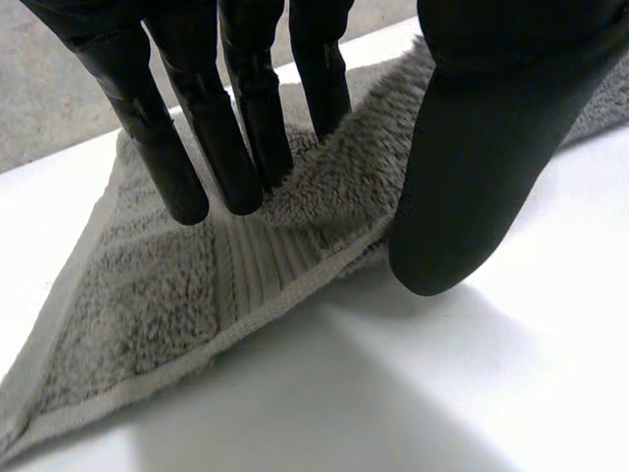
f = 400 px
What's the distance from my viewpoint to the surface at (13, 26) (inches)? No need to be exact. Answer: 19
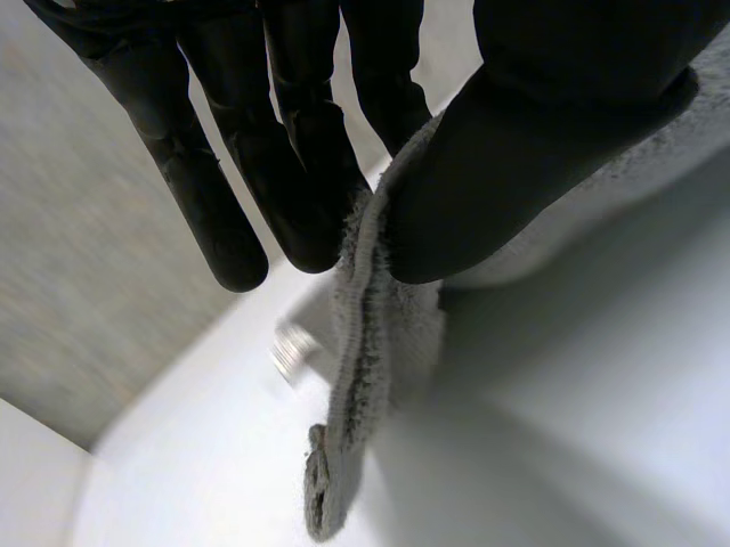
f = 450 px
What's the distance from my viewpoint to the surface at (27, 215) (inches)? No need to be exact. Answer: 22
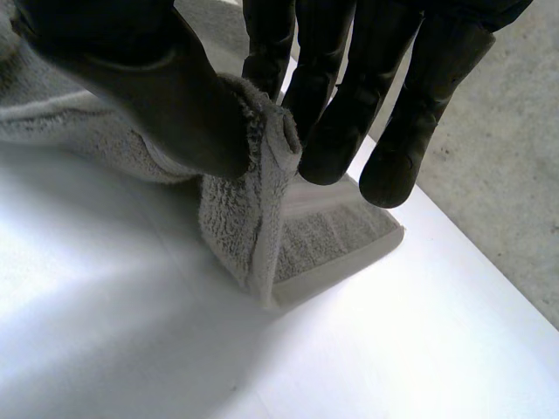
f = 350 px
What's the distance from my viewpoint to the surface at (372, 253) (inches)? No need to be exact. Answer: 13
